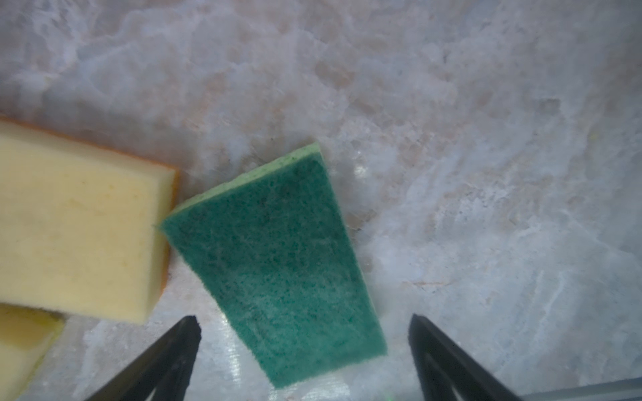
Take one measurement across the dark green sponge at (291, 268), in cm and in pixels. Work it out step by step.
Actual span ≈ 6.5 cm
Endpoints: (213, 295), (351, 248)
Apparent span = √((351 - 213)² + (295 - 248)²) = 146 px
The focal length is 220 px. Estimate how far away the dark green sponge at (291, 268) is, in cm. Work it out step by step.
Depth = focal length · actual span / apparent span = 220 · 6.5 / 146 = 9.8 cm
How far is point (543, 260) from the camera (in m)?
0.139
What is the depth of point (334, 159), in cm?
10.5
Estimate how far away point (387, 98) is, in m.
0.098
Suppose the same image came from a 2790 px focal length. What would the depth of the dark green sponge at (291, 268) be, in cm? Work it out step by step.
Depth = focal length · actual span / apparent span = 2790 · 6.5 / 146 = 124.2 cm
